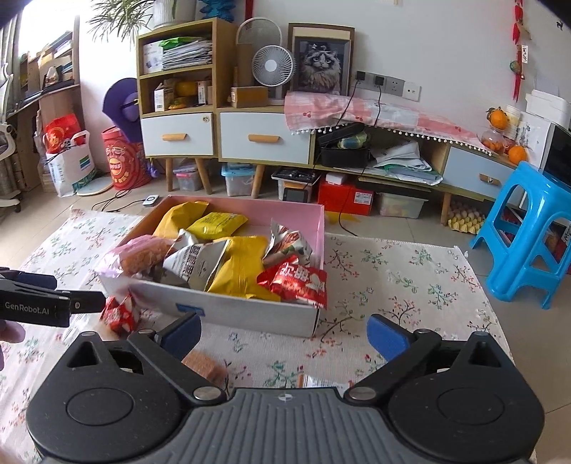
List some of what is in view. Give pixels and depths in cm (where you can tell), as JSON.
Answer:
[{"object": "brown wafer-like snack", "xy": [205, 366], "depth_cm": 20.0}, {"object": "blue plastic stool", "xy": [528, 228]}]

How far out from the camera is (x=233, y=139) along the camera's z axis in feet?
3.192

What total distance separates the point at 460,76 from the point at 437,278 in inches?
45.78

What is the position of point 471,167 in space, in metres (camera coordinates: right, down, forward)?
(0.757, -0.346, 0.852)

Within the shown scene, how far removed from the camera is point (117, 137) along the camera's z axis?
106.1 cm

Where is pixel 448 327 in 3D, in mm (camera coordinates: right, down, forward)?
(192, 90, 264)

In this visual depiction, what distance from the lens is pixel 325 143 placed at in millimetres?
925

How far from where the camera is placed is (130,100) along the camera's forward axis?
0.945 meters

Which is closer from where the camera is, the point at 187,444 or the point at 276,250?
the point at 187,444

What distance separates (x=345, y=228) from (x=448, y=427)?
1003 millimetres

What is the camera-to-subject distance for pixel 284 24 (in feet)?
2.783

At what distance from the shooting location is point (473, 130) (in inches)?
37.98

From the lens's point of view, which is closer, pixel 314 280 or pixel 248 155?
pixel 314 280

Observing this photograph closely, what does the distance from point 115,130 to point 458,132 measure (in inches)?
63.36

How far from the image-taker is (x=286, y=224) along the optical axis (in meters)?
0.397

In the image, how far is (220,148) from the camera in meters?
1.007

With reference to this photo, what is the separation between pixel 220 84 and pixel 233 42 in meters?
0.229

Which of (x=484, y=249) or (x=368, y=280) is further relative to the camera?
(x=484, y=249)
